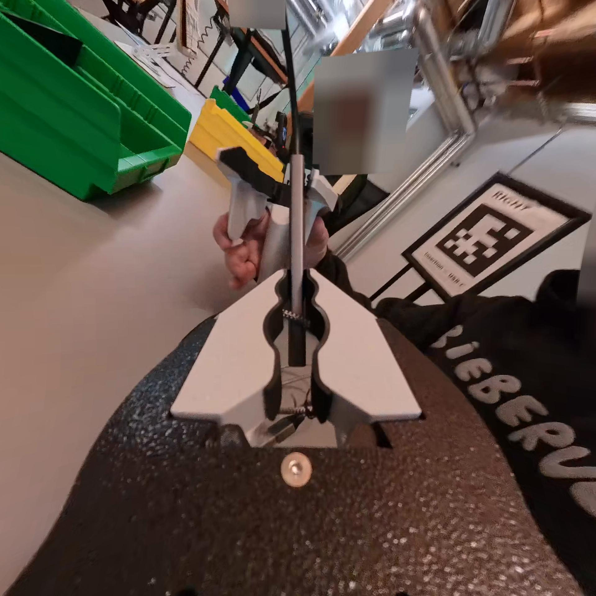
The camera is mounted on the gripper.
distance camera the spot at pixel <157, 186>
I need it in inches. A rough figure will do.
15
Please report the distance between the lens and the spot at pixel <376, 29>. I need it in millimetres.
3091
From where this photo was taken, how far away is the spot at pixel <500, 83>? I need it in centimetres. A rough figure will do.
281
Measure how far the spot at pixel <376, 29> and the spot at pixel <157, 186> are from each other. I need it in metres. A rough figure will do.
4.32
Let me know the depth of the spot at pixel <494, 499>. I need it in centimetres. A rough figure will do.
5
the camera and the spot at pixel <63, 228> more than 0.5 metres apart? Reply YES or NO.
NO
